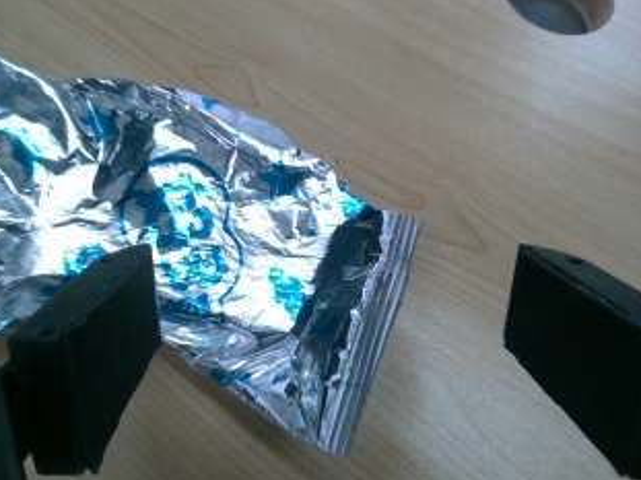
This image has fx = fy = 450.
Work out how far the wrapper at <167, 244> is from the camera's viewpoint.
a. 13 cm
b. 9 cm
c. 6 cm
a. 13 cm
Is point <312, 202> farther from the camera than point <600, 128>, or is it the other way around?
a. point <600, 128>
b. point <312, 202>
a. point <600, 128>
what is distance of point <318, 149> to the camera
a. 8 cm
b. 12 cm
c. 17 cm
c. 17 cm
